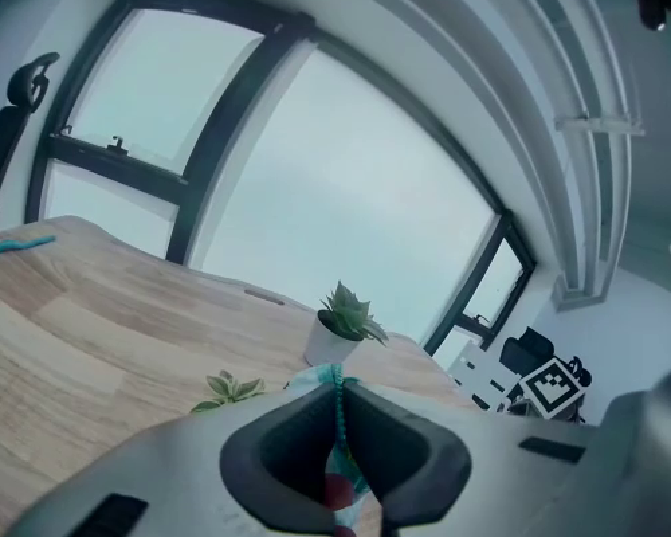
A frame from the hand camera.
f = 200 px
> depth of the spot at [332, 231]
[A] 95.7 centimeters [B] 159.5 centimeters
[A]
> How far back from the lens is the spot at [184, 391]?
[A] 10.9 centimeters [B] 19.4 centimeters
[B]
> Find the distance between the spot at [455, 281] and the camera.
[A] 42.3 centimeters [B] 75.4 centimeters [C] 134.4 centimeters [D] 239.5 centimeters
[C]
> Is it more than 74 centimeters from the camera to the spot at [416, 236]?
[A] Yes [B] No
[A]
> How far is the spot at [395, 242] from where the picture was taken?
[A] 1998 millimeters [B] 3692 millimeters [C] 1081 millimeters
[C]
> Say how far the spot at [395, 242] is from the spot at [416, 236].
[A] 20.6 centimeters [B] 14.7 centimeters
[B]
